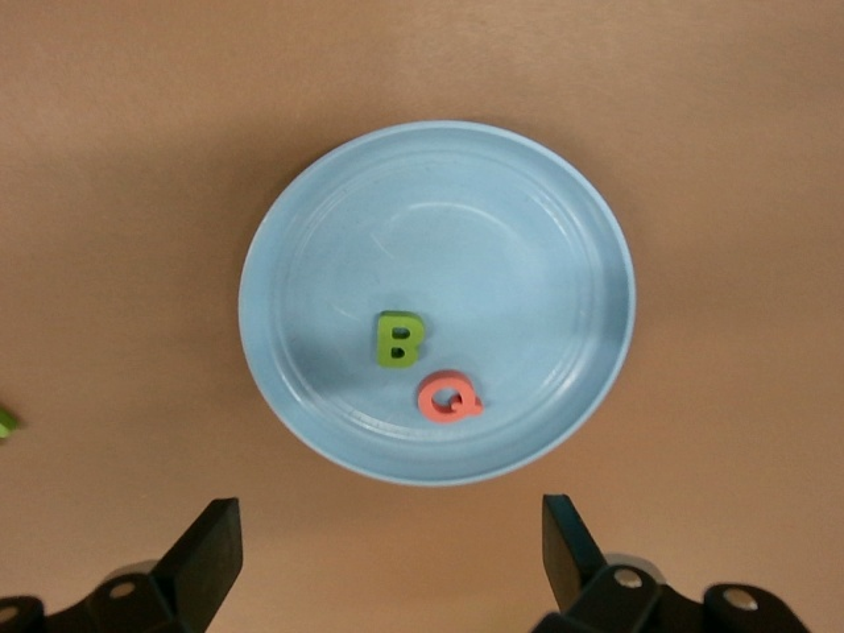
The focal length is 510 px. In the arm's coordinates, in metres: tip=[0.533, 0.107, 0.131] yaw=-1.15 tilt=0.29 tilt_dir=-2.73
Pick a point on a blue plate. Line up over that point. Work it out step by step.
Blue plate: pixel (528, 238)
Spot straight below the gripper: (402, 345)
Gap right in the picture ≈ 0.065 m
Gap up in the picture ≈ 0.055 m
Picture right, in the arm's axes = (cos(yaw), sin(yaw)) = (cos(-1.15), sin(-1.15)) = (0.408, -0.913)
Picture up, in the arm's axes = (-sin(yaw), cos(yaw)) = (0.913, 0.408)
Move = gap right × picture right + gap up × picture up = 0.065 × (0.408, -0.913) + 0.055 × (0.913, 0.408) = (0.077, -0.037) m
Target = tip + move = (0.533, 0.107) + (0.077, -0.037) = (0.610, 0.070) m
Distance to move = √(0.077² + (-0.037)²) = 0.085 m
Lined up already (within 0.02 m)? 0.085 ≥ 0.02, so no
